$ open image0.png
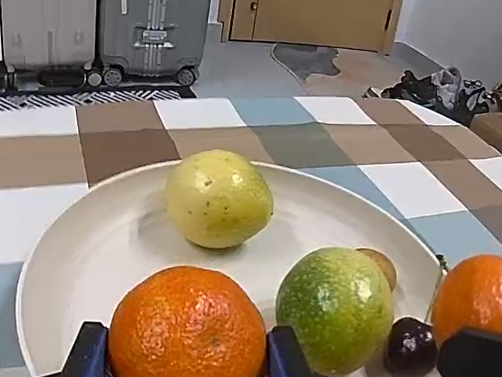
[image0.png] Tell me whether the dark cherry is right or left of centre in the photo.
Right

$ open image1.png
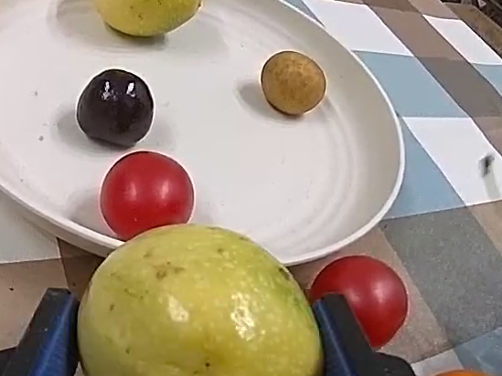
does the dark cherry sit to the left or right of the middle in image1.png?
Left

